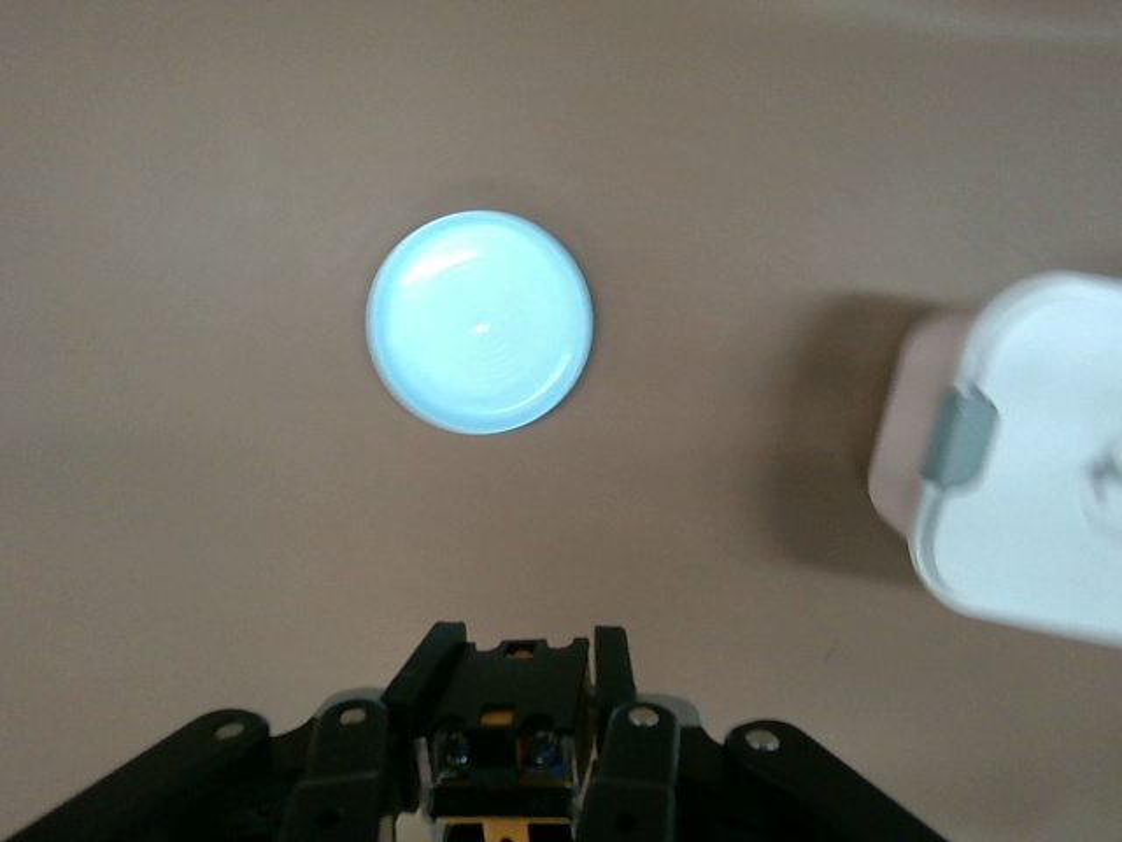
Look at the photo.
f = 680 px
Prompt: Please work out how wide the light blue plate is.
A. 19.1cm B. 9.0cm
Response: A. 19.1cm

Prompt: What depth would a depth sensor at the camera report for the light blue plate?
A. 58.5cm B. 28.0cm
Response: A. 58.5cm

